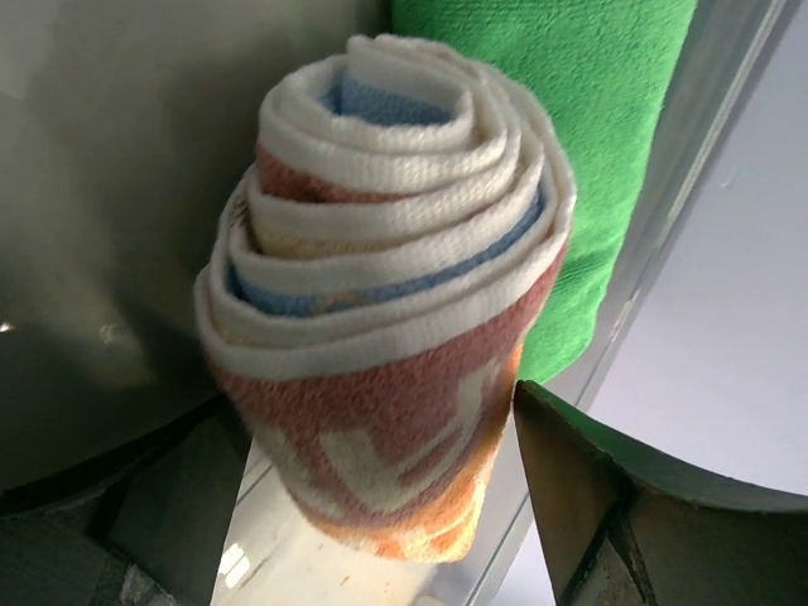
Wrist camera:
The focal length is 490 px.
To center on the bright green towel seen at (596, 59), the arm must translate right.
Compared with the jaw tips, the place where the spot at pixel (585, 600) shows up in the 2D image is lower.
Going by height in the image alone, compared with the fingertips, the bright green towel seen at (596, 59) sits higher.
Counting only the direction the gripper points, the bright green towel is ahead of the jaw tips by 4.4 centimetres.
